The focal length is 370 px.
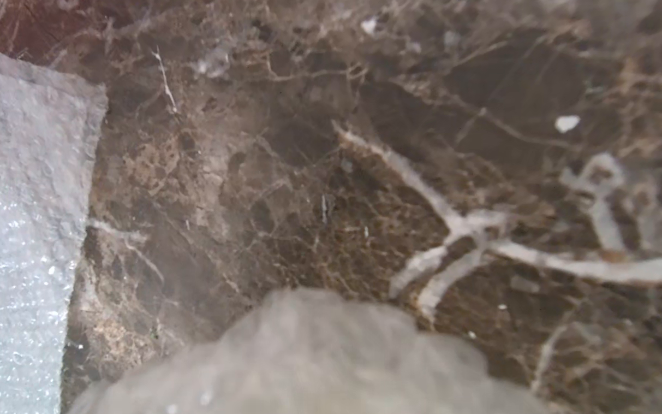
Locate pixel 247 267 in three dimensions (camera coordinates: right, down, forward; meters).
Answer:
(-0.030, 0.020, 0.125)

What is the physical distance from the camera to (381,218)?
10.8 centimetres

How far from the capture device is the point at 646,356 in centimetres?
8.7

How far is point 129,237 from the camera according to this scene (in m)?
0.15

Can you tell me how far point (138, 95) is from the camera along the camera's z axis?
0.14 m

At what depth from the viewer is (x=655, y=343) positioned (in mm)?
86

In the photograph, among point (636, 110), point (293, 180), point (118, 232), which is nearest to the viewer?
point (636, 110)

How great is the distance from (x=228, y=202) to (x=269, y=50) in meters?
0.05

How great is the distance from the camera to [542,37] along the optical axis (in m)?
0.09

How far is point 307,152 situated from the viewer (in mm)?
116

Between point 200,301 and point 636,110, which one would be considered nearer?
point 636,110

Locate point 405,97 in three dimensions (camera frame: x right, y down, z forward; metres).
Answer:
(0.020, -0.027, 0.105)

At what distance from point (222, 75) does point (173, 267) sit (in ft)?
0.23

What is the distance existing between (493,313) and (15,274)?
217mm

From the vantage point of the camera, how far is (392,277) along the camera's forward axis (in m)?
0.11

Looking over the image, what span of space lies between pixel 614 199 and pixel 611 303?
0.02 metres

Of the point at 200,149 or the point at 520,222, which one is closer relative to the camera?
the point at 520,222

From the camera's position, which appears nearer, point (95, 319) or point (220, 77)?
point (220, 77)

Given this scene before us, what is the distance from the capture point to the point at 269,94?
0.12 m

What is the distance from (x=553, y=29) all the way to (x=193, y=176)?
0.11m

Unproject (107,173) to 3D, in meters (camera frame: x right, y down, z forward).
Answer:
(-0.097, -0.013, 0.151)

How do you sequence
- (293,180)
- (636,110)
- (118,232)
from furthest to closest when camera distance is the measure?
1. (118,232)
2. (293,180)
3. (636,110)

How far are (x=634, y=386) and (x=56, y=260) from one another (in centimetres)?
21.1
